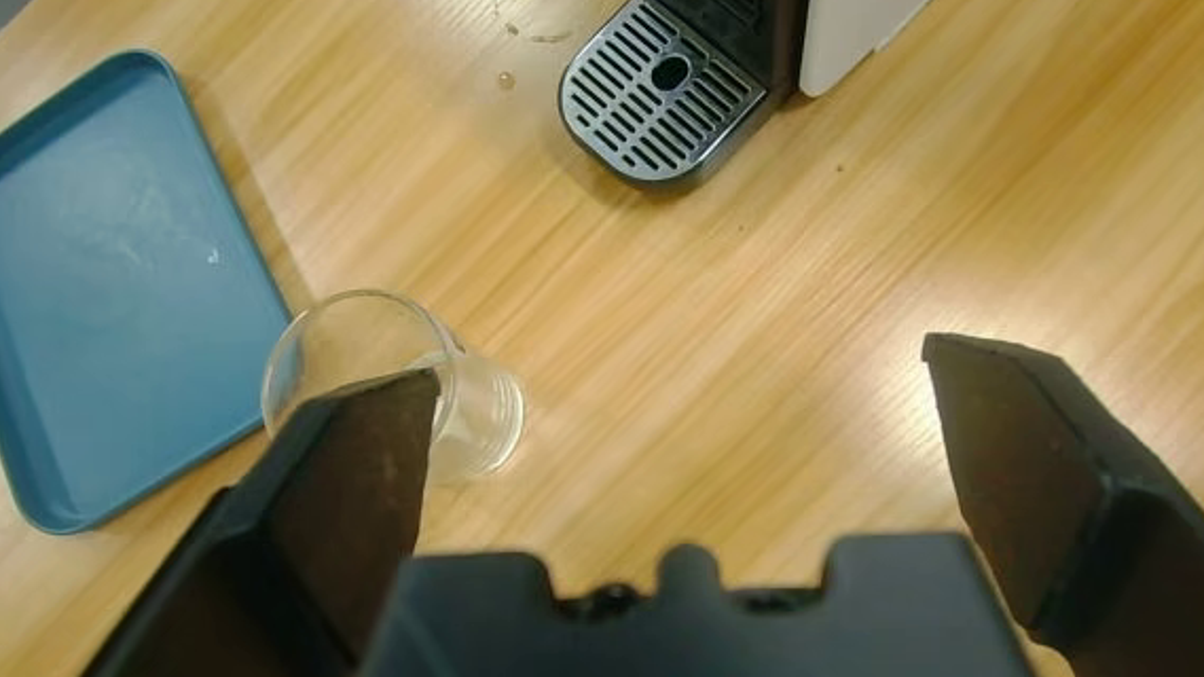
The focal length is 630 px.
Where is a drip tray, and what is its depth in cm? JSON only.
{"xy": [657, 100], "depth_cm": 29.5}
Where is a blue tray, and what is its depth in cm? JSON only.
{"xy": [140, 316], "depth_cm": 33.0}
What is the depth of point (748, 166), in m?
0.31
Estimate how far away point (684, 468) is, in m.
0.29
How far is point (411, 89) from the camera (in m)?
0.33
